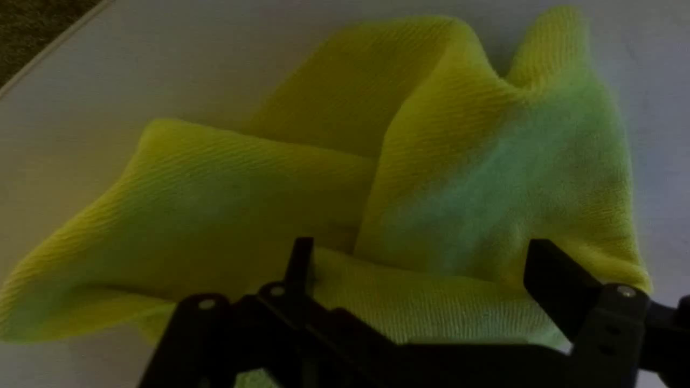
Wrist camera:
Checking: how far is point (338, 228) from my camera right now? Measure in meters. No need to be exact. 0.17 m.
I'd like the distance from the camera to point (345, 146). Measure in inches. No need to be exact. 7 in.
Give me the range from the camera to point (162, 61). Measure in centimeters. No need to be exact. 16 cm.
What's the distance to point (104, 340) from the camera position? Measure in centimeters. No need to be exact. 20 cm.
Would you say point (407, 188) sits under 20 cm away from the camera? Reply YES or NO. YES.
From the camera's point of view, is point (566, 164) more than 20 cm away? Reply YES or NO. NO.
